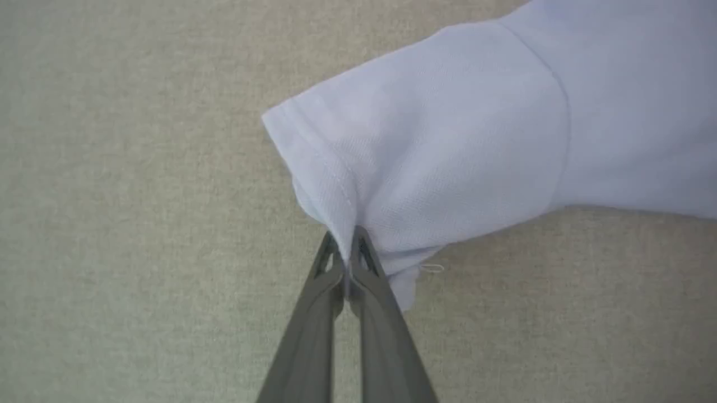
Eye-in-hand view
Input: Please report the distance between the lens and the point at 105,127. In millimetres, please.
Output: Roughly 150 millimetres
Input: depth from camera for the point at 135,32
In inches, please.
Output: Roughly 6.5 inches
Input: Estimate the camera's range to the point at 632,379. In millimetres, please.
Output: Roughly 127 millimetres
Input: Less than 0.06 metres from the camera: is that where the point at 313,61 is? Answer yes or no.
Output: No
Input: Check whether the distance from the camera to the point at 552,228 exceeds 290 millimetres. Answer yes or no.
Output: No
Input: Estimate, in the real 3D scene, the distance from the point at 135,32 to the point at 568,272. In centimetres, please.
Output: Roughly 27.6 centimetres
